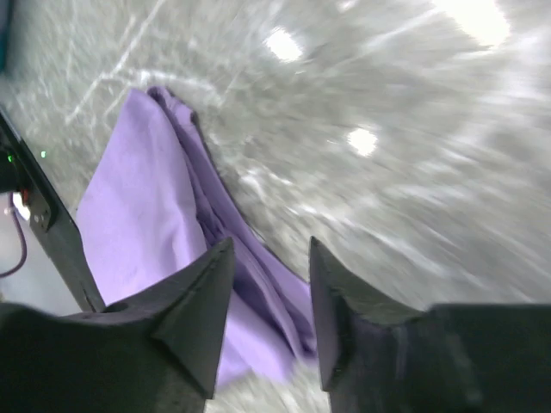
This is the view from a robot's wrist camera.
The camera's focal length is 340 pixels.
camera depth of point (139,112) ... 25.3 cm.
point (233,150) depth value ... 24.8 cm.
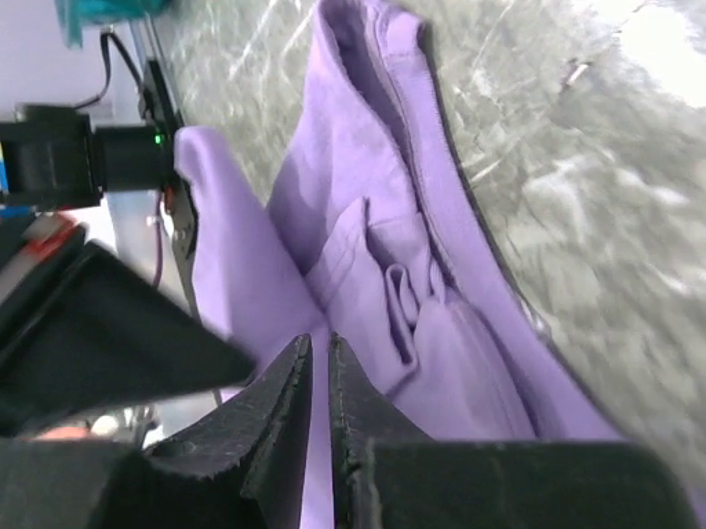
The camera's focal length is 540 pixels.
camera depth of point (526,526) ... 3.1 cm.
point (42,186) depth value ... 43.1 cm.
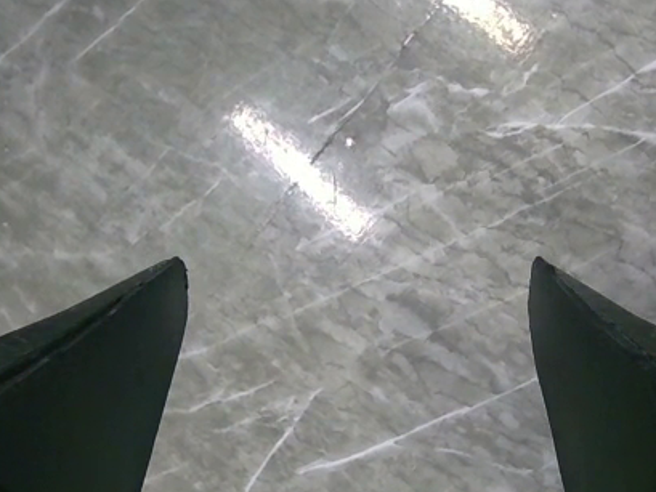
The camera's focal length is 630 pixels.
camera depth of point (24,260) ... 38.3 cm.
point (66,372) depth value ... 9.9 cm.
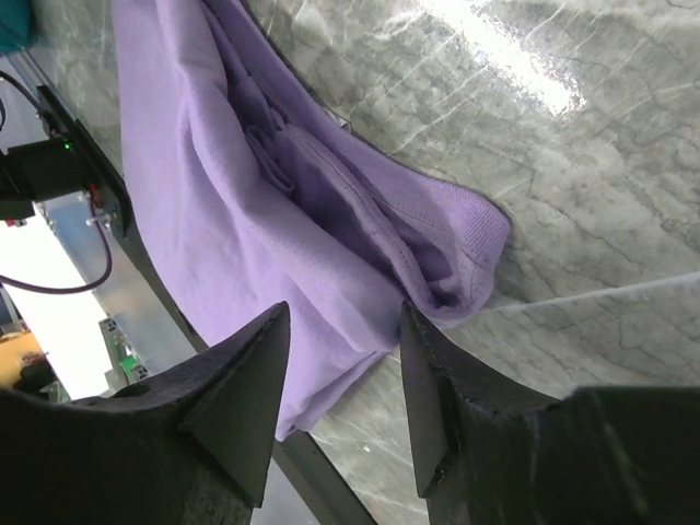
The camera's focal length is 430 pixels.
camera depth of point (508,276) ... 15.8 cm.
point (149,325) depth value ... 62.6 cm.
